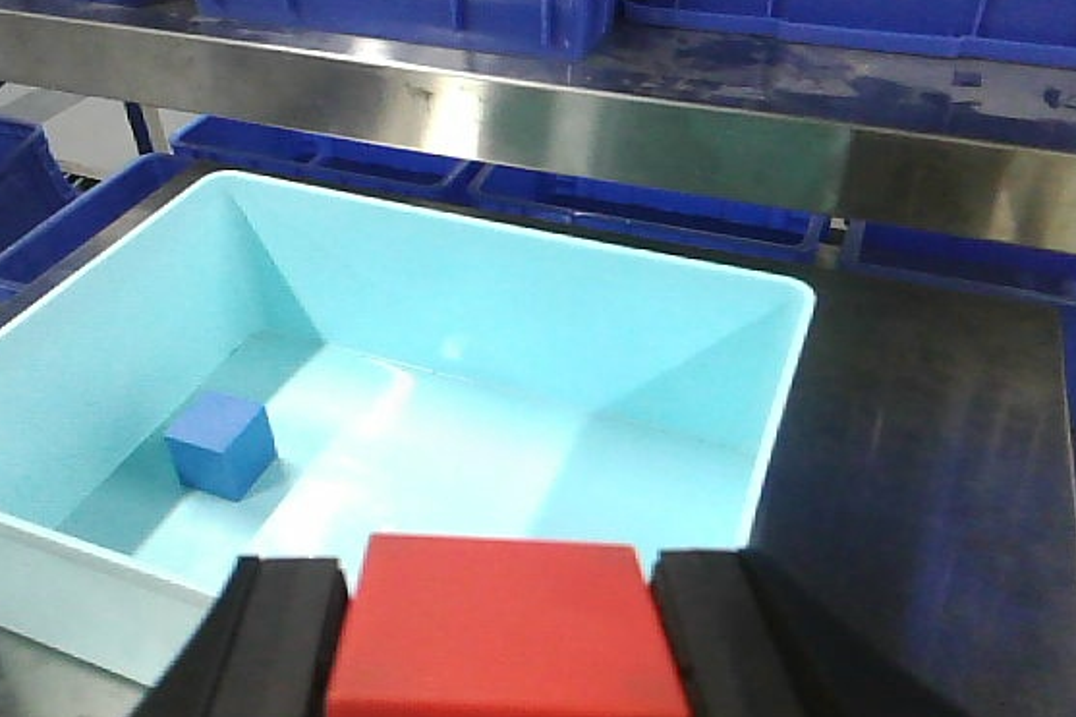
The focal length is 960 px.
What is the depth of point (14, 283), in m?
1.067
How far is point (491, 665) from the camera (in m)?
0.097
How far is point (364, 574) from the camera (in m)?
0.111
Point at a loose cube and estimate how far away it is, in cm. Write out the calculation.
Pixel: (221, 443)
Endpoints: (171, 427), (274, 461)
Span in pixels = √((274 − 171)² + (461 − 427)²) = 108 px
Real span ≈ 5.2 cm
Distance = focal length × real span ÷ span in pixels = 960 × 5.2 ÷ 108 = 46.2 cm
